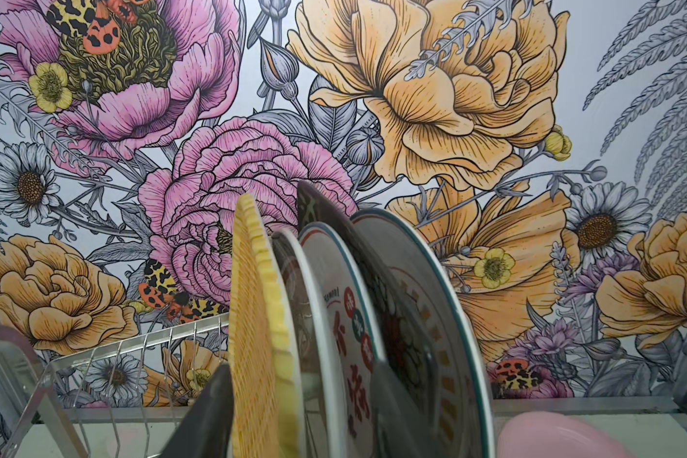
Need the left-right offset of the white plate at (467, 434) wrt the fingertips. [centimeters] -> right by 7.5
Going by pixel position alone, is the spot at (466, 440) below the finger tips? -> yes
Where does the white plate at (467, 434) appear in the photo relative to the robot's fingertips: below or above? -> below
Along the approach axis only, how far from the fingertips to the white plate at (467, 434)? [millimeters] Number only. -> 21
